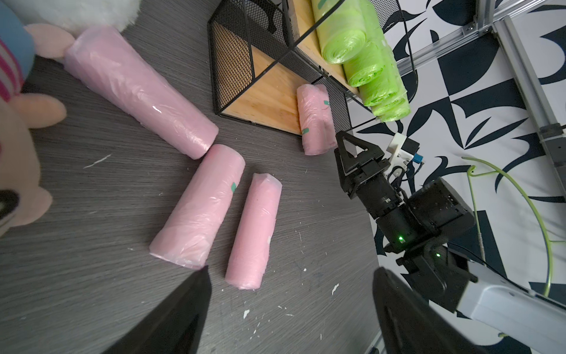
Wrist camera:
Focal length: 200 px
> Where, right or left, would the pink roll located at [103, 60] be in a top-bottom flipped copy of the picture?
Left
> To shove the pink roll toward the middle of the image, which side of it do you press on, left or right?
Left
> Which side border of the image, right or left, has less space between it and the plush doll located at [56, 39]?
Left
